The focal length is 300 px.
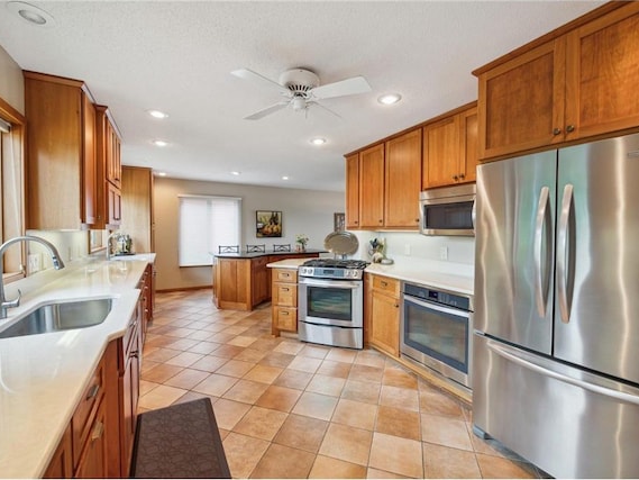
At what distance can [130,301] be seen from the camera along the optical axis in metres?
1.74

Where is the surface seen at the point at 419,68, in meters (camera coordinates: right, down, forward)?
(0.62, -1.08, 1.90)

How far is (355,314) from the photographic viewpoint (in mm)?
3300

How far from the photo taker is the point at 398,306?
2887 mm

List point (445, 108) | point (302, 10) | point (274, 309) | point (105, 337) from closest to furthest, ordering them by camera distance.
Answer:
point (105, 337)
point (302, 10)
point (445, 108)
point (274, 309)

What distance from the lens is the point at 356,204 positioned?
3922 millimetres

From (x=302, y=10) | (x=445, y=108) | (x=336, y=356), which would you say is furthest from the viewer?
(x=336, y=356)

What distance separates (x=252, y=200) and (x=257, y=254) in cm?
215

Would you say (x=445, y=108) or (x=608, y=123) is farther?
(x=445, y=108)

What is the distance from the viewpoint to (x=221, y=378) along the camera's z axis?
2629mm

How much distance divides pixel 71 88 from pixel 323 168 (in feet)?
11.6

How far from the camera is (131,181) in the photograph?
5044mm

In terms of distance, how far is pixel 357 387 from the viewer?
2531 mm

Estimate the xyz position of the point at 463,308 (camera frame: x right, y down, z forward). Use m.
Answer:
(1.05, 0.50, 2.24)

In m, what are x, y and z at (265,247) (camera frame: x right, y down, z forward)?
(-1.29, 0.19, 7.10)

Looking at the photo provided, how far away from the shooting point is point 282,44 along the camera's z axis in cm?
165

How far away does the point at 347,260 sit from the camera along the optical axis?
13.1 ft

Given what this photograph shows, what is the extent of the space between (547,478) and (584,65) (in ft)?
6.95

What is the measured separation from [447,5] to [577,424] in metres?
2.04

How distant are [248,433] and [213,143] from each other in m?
3.00

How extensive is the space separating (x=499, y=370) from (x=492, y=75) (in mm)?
1761

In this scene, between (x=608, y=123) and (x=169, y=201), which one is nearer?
(x=608, y=123)

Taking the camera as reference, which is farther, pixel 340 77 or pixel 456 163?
pixel 456 163
